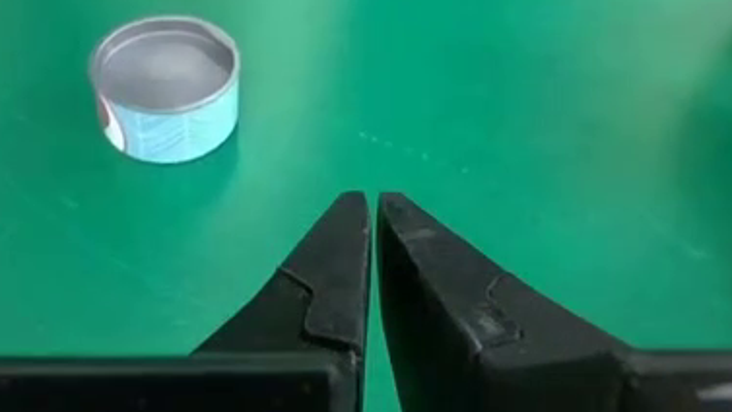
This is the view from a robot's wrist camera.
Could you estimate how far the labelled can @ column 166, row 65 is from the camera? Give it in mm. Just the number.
280
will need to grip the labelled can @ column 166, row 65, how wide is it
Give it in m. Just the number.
0.058
